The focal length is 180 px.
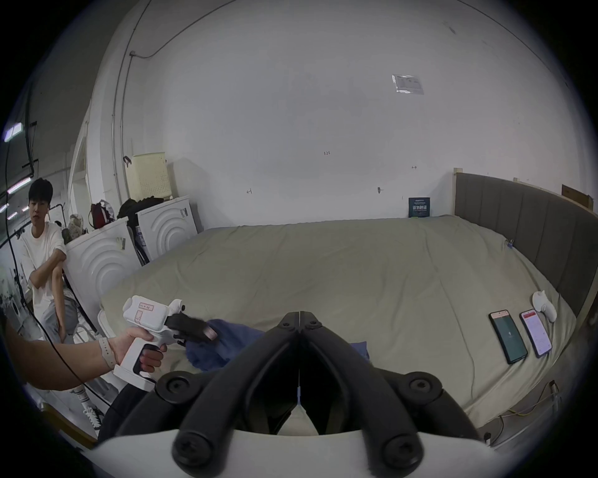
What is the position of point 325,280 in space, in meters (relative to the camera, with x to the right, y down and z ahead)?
(0.086, 0.131, 0.550)

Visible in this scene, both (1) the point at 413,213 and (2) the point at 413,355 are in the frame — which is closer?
(2) the point at 413,355

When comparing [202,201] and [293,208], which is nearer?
[293,208]

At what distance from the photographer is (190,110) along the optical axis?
1174 millimetres

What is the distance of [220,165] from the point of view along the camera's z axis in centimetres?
132.8

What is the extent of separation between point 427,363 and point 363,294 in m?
0.260

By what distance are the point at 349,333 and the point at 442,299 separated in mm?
277

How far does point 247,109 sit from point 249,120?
101 millimetres

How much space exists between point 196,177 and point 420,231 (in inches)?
71.24

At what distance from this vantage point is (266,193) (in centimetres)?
132.9

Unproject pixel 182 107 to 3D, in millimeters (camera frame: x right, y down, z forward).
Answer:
(-1169, -1320, 1173)

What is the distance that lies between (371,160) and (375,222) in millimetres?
432

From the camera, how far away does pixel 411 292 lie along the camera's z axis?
41.6cm

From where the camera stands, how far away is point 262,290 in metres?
0.543

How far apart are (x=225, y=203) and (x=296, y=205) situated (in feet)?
2.121

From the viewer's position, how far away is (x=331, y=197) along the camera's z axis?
3.999 feet

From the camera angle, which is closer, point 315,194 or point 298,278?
point 298,278

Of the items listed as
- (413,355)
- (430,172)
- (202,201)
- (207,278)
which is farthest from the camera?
(202,201)

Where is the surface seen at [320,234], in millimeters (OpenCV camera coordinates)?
(118, -27, 948)

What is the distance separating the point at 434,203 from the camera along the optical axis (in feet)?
3.388

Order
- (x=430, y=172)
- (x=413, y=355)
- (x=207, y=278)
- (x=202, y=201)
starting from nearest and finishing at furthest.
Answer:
1. (x=413, y=355)
2. (x=207, y=278)
3. (x=430, y=172)
4. (x=202, y=201)

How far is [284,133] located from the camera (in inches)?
44.22

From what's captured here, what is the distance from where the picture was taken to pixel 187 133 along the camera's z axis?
50.30 inches
